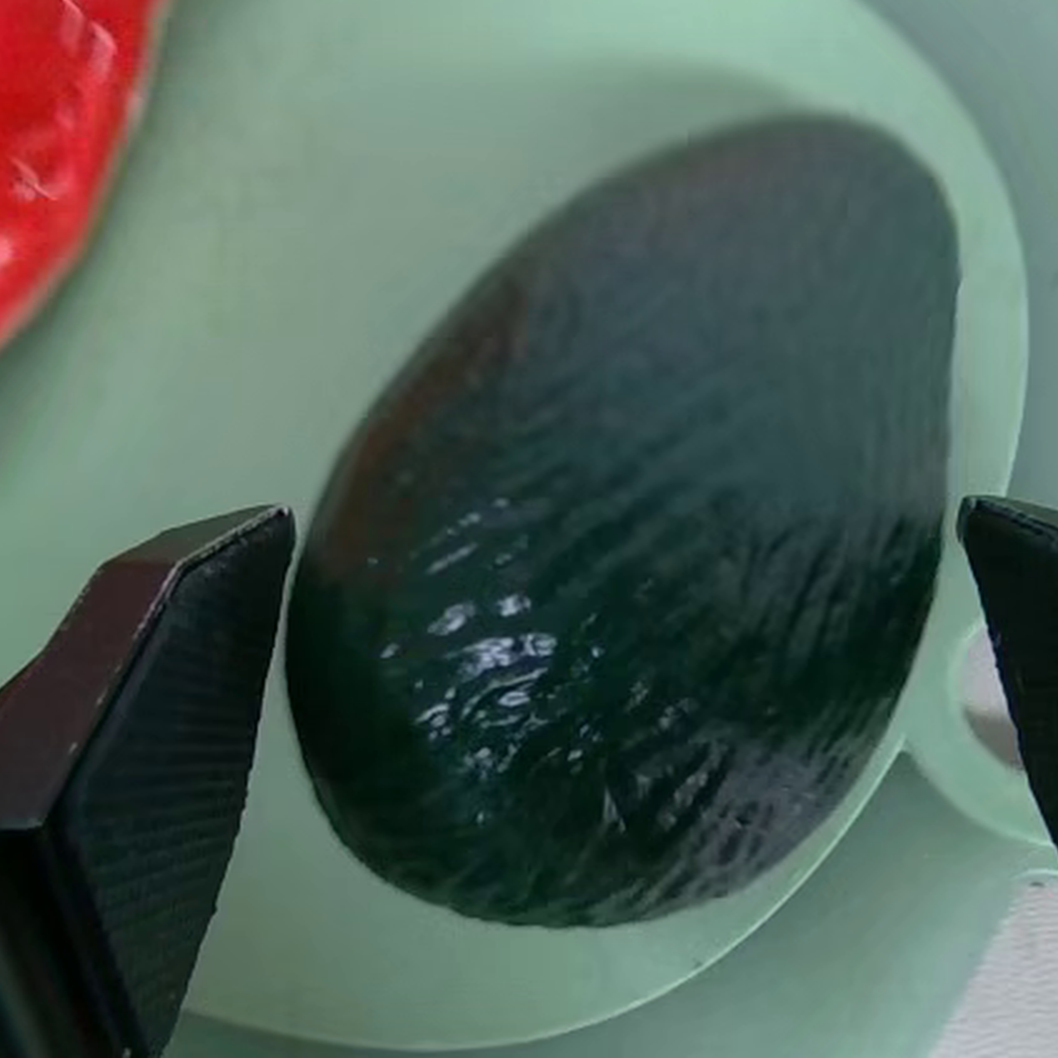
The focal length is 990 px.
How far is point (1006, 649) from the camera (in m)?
0.09
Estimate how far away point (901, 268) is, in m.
0.10
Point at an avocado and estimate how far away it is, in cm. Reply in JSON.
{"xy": [619, 564], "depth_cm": 8.0}
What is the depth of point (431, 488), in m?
0.08
